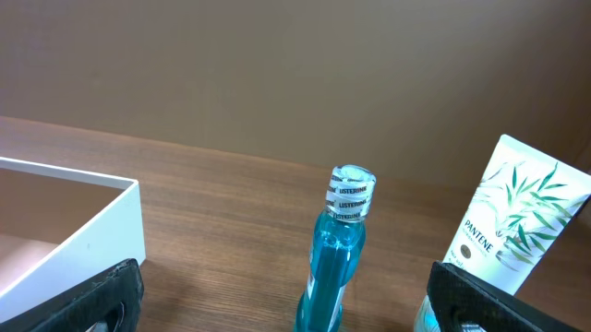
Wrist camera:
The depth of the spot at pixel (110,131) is 0.641 m.
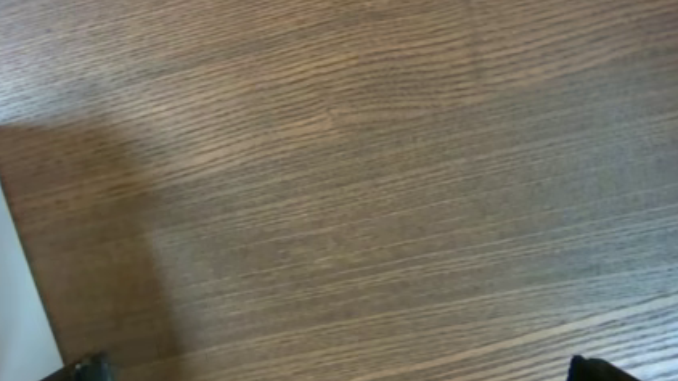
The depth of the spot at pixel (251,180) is 0.255 m.
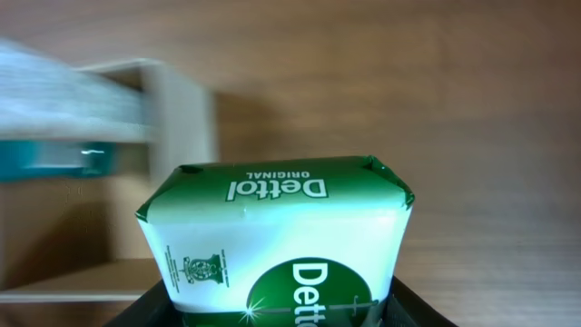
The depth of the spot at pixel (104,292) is 0.246 m.
